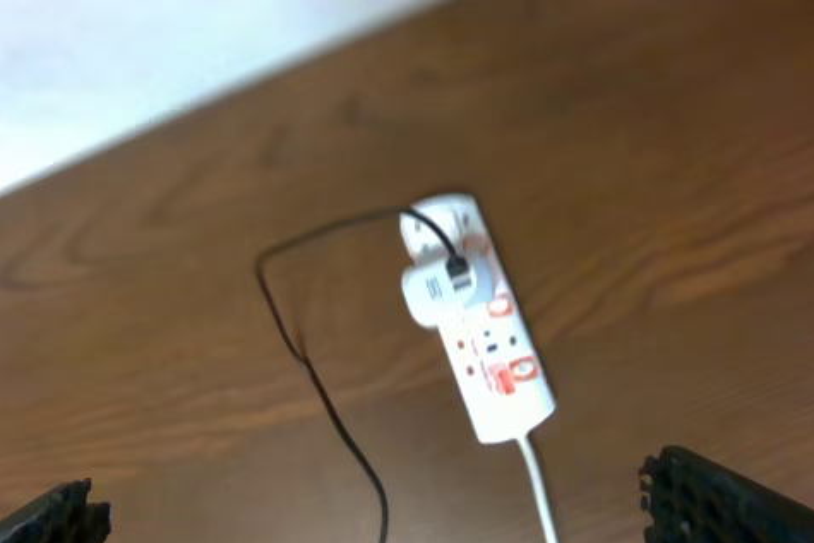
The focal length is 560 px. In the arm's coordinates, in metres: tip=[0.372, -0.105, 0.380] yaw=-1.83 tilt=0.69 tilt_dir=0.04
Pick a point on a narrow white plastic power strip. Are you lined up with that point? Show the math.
Narrow white plastic power strip: pixel (463, 305)
Spot straight below the gripper: (464, 449)
Offset right in the image ≈ 0.007 m
Offset up in the image ≈ 0.109 m
Image right, in the arm's axes = (cos(yaw), sin(yaw)) = (cos(-1.83), sin(-1.83)) = (-0.256, -0.967)
Image up, in the arm's axes = (-sin(yaw), cos(yaw)) = (0.967, -0.256)
Move = offset right × image right + offset up × image up = 0.007 × (-0.256, -0.967) + 0.109 × (0.967, -0.256) = (0.104, -0.035) m
Target = tip + move = (0.372, -0.105) + (0.104, -0.035) = (0.476, -0.140) m
Length of the move = √(0.104² + (-0.035)²) = 0.110 m
Lined up (within 0.02 m)? 0.110 ≥ 0.02, so no
